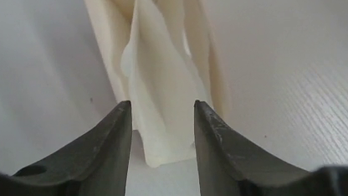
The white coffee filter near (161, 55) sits 42mm from the gripper's fingertips.
